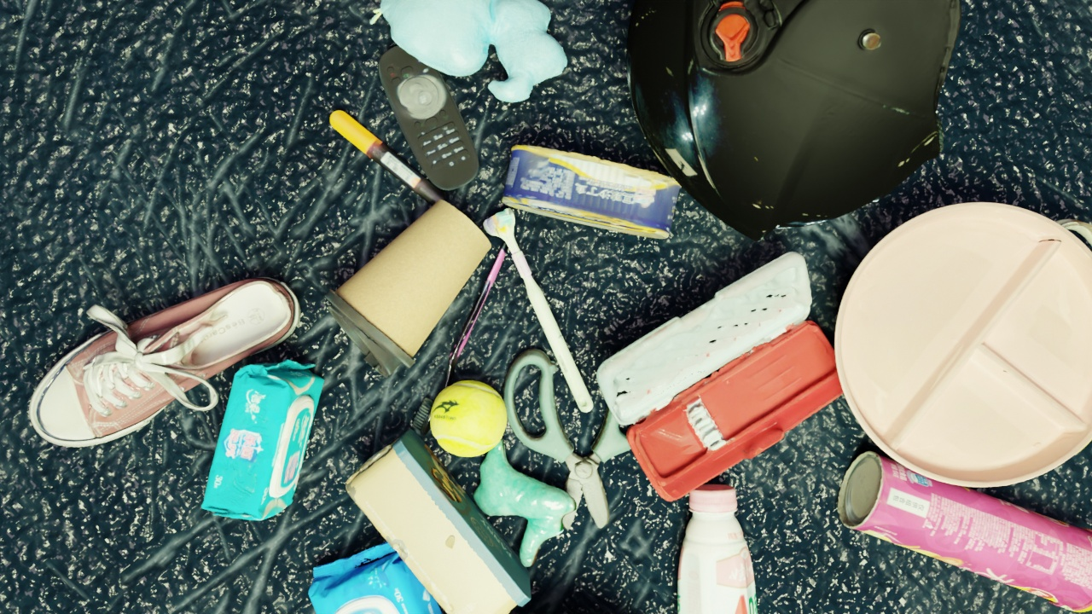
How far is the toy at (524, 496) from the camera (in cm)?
67.8
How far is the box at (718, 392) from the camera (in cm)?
66.6
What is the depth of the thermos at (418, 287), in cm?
65.9
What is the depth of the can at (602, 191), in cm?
66.7
